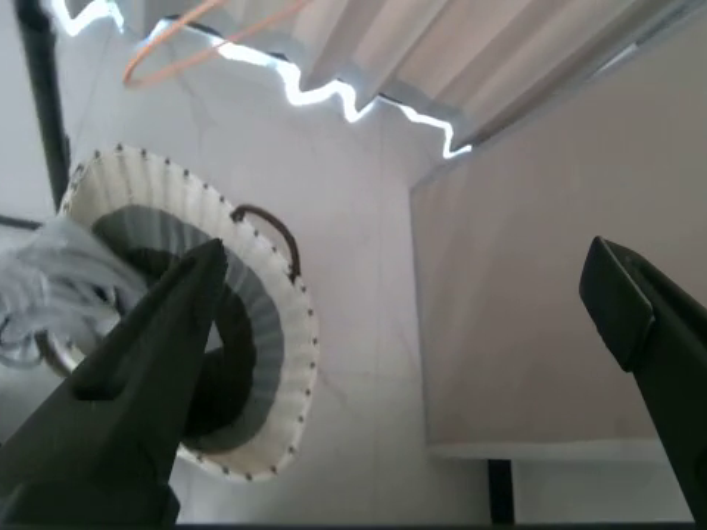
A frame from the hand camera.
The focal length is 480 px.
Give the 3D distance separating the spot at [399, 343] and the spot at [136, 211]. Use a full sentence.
The Euclidean distance from the spot at [399, 343] to the spot at [136, 211] measures 78.4 cm.
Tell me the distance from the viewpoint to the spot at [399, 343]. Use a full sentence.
Measured from the camera, the spot at [399, 343] is 135.5 cm away.
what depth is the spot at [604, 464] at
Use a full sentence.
The spot at [604, 464] is at a depth of 102.9 cm.
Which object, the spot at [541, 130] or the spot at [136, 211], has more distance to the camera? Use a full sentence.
Of the two, the spot at [541, 130] and the spot at [136, 211], the farther is the spot at [541, 130].
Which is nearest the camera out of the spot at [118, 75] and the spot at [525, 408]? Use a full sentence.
Measured from the camera, the closer of the spot at [118, 75] and the spot at [525, 408] is the spot at [525, 408].
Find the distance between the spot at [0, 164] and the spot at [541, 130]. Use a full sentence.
A string stretched from the spot at [0, 164] to the spot at [541, 130] would measure 124.3 cm.
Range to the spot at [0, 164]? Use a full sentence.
The z-distance from the camera to the spot at [0, 164] is 106.0 cm.
